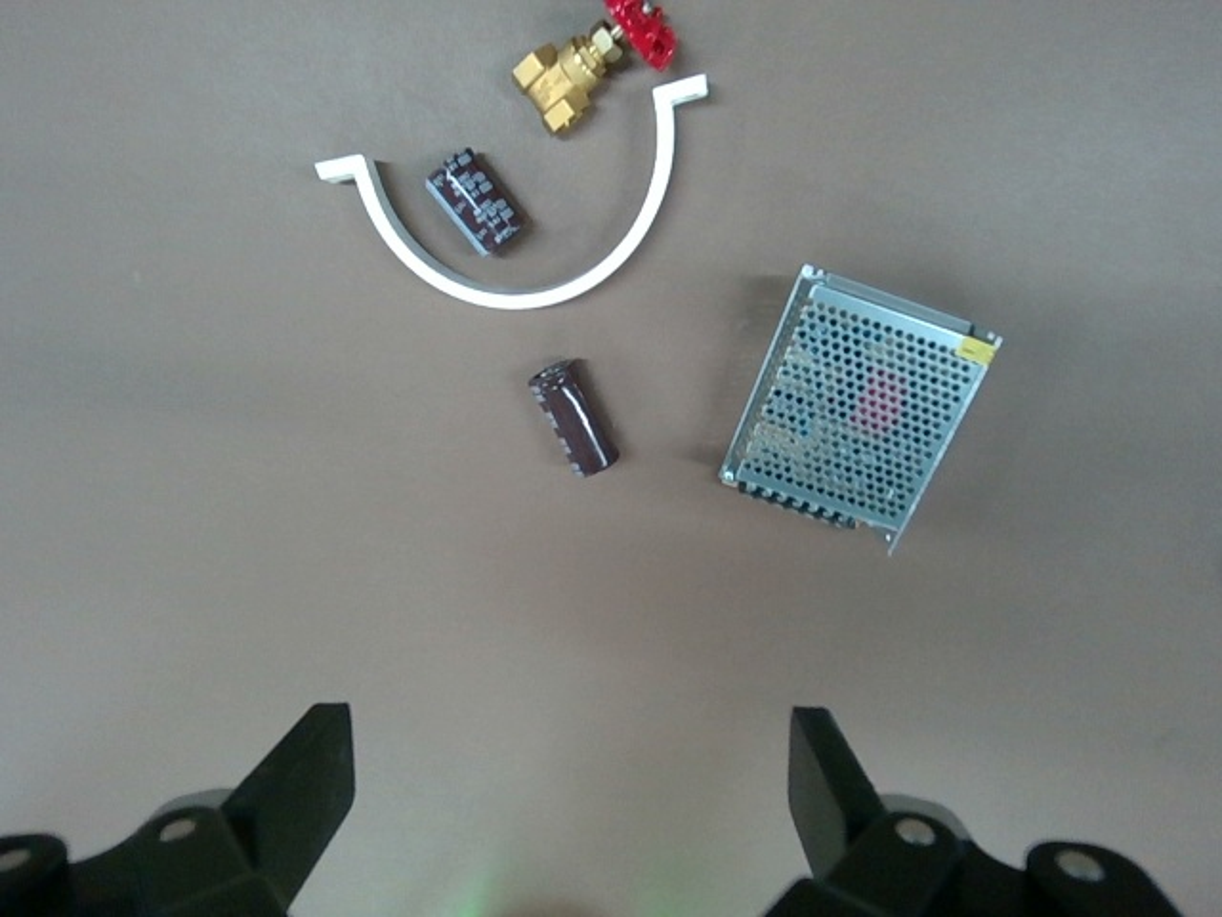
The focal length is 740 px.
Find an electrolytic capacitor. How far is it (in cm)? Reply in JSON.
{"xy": [573, 419], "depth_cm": 40.9}
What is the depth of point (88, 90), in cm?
38.2
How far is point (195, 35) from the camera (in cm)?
37.0
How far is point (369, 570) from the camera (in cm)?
47.5
